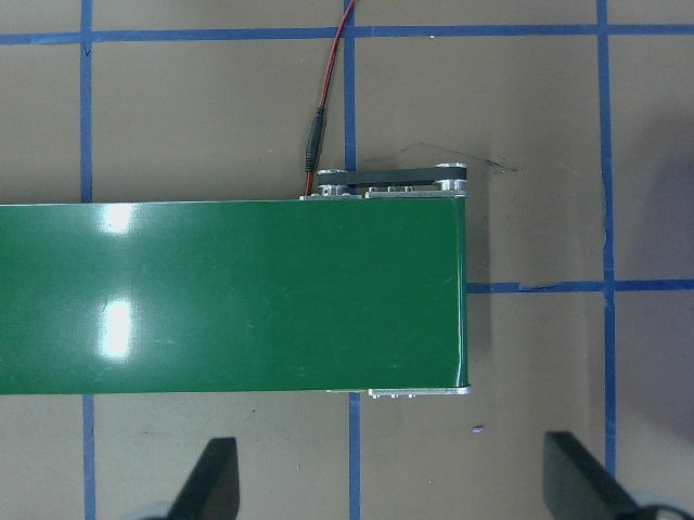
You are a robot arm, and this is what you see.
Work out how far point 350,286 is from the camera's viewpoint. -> 15.6 in.
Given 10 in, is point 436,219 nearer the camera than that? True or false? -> False.
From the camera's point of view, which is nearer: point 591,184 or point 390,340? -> Point 390,340.
